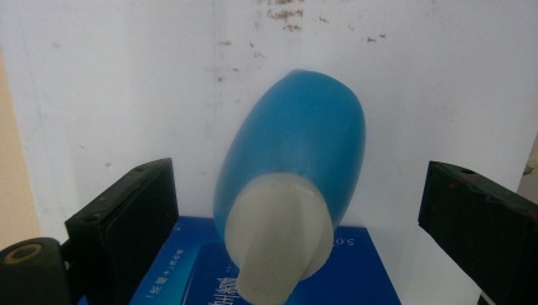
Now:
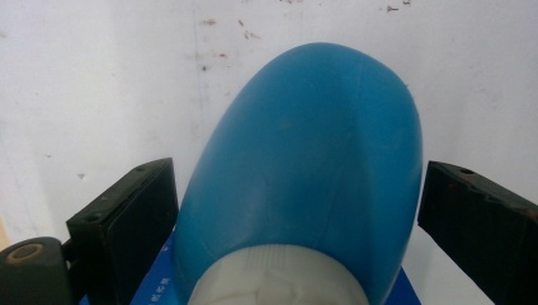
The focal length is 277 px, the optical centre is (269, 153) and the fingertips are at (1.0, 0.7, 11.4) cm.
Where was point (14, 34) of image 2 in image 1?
[67, 46]
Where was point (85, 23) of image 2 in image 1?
[125, 39]
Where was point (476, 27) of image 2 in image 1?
[437, 57]
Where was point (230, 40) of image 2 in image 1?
[242, 58]
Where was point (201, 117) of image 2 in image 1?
[214, 119]
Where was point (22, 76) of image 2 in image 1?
[68, 79]
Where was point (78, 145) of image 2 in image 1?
[108, 138]
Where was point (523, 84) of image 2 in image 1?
[474, 103]
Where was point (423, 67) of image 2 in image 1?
[396, 87]
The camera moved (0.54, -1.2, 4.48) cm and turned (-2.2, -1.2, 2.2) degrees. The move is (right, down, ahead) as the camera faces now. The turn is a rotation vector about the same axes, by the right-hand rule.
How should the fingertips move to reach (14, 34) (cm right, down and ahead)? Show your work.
Match in image 1: (67, 46)
Lens distortion: small
With the camera's turn undone = (67, 46) rotated by (2.2, 1.2, -2.2) degrees = (69, 43)
Shift in x = 69 - 14 = 55 px
Pixels from centre = 69 - 269 = -200 px
Depth = (focal length · move right - pixels from centre · move ahead) / shift = (277 · 0.54 - (-200) · 4.48) / 55 = (149.58 - (-896)) / 55 = 1045.58 / 55 = 19.0 cm
Right of the camera = (x - centre x) · depth / focal length = (14 - 269) · 19.0 / 277 = -17.5 cm
Down from the camera = (y - centre y) · depth / focal length = (34 - 153) · 19.0 / 277 = -8.2 cm
Offset = (right, down, depth) - fingertips = (-17.5, -8.2, 19.0) - (1.0, 0.7, 11.4) = (-18.5, -8.9, 7.6) cm
Between the fingers? no
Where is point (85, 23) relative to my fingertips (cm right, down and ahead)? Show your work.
Match in image 1: (125, 39)
Lens distortion: small
With the camera's turn undone = (125, 39) rotated by (2.2, 1.2, -2.2) degrees = (126, 33)
Shift in x = 126 - 85 = 41 px
Pixels from centre = 126 - 269 = -143 px
Depth = (focal length · move right - pixels from centre · move ahead) / shift = (277 · 0.54 - (-143) · 4.48) / 41 = (149.58 - (-640.64)) / 41 = 790.22 / 41 = 19.3 cm
Right of the camera ≈ -13.0 cm
Down from the camera ≈ -9.1 cm
Offset = (right, down, depth) - fingertips = (-13.0, -9.1, 19.3) - (1.0, 0.7, 11.4) = (-14.0, -9.8, 7.9) cm
Between the fingers? no
